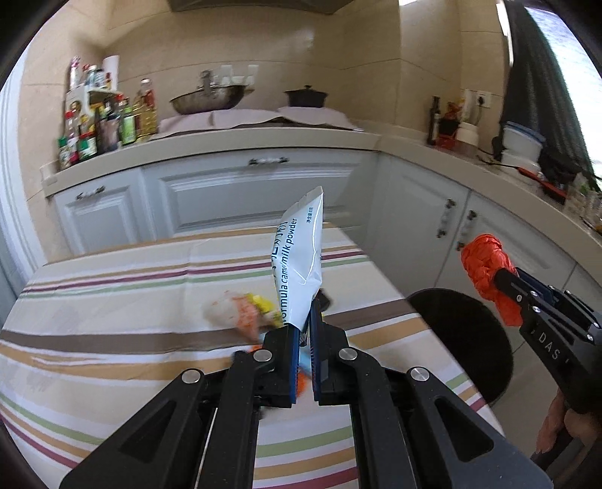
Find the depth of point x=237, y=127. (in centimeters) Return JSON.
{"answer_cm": 60.6}

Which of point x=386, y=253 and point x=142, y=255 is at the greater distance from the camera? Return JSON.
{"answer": "point x=386, y=253"}

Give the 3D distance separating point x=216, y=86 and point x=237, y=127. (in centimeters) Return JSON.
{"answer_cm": 22.6}

